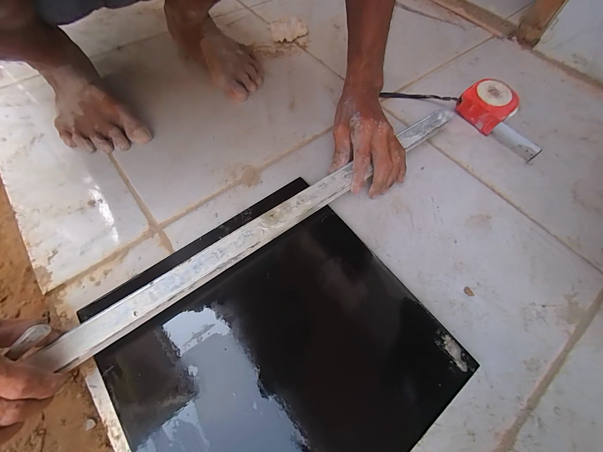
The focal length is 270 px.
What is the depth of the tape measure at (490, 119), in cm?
43.5
